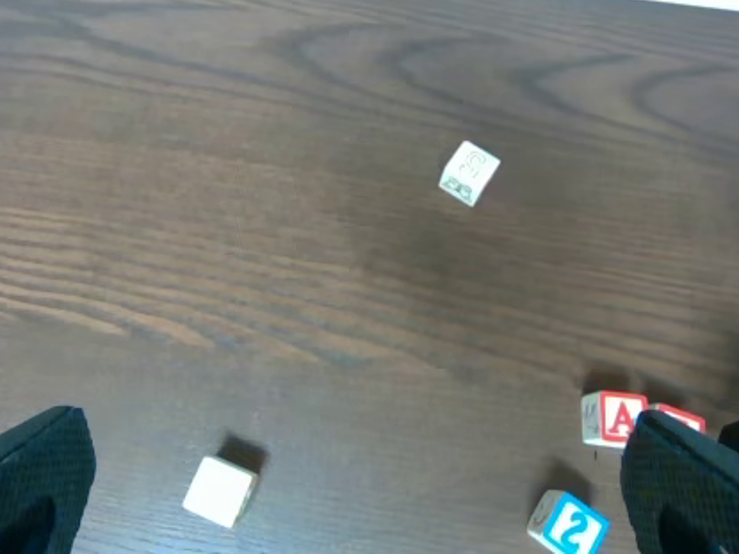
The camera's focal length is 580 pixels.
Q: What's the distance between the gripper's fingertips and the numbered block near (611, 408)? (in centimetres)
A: 30.9 centimetres away.
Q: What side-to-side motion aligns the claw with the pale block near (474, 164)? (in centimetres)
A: It's 8.5 centimetres right.
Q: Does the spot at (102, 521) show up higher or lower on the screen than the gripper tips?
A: The spot at (102, 521) is lower in the picture.
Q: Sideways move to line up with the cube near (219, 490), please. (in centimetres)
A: Estimate: 7.7 centimetres left.
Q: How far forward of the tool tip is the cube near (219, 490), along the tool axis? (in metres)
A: Something like 0.161 metres.
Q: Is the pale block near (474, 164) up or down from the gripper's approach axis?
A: The gripper should go down.
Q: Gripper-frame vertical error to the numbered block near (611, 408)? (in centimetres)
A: It's 17.7 centimetres down.
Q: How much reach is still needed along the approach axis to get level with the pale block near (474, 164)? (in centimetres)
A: 32.0 centimetres.
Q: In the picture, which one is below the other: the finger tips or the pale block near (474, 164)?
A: In the picture, the finger tips are below the pale block near (474, 164).
